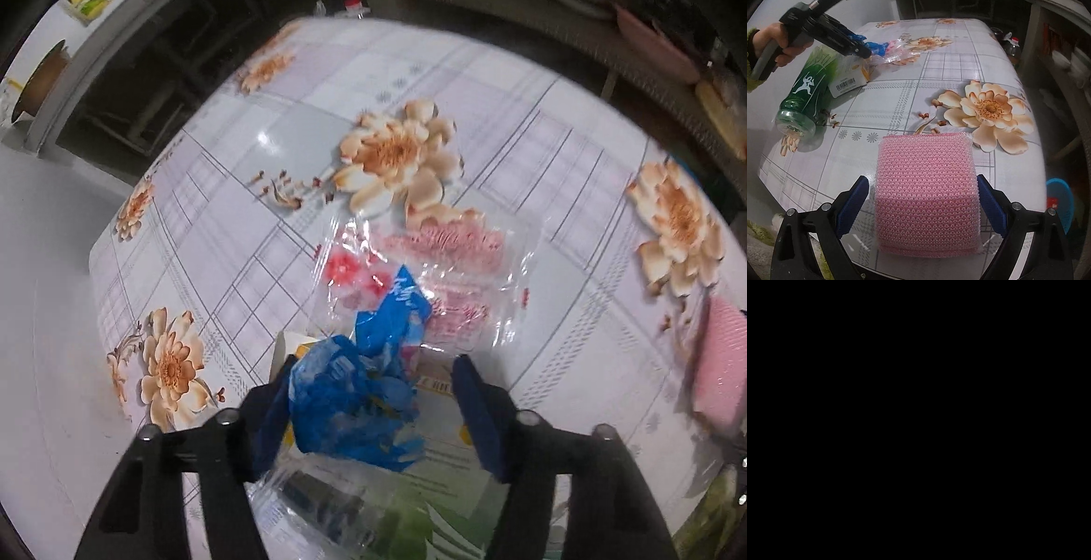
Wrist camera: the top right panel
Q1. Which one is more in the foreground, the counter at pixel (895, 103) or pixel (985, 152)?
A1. Pixel (985, 152) is closest.

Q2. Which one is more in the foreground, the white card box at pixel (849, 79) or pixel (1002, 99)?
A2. Pixel (1002, 99) is closest.

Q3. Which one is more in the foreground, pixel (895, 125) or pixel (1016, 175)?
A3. Pixel (1016, 175) is closest.

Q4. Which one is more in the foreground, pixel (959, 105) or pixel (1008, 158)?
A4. Pixel (1008, 158) is closest.

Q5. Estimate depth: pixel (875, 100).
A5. Maybe 7.7 inches.

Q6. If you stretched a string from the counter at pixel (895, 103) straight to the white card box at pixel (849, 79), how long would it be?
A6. Estimated: 4.0 inches.

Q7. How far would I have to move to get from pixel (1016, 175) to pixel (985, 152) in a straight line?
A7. roughly 1.7 inches

